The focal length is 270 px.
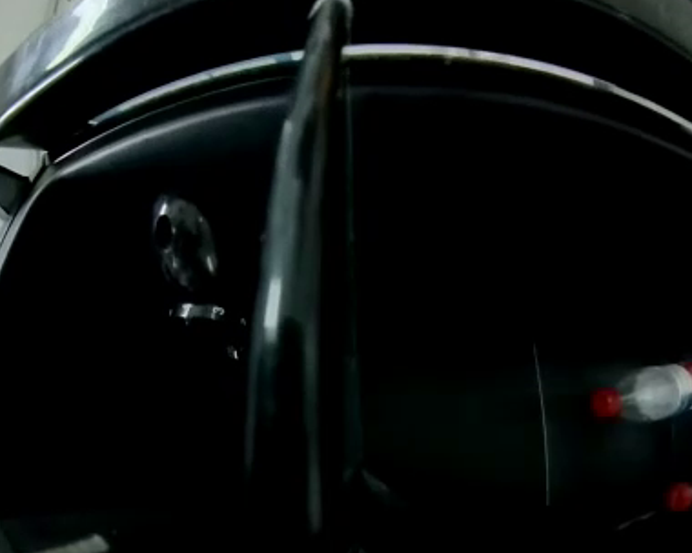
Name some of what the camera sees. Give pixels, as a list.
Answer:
- shelf (301, 233)

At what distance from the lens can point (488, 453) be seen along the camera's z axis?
244 mm

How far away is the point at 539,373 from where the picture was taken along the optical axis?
0.27 meters

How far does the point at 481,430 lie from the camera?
0.841 feet

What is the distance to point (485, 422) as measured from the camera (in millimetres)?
259

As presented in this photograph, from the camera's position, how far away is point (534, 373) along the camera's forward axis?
0.27m

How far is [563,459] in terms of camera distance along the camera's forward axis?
0.22 metres
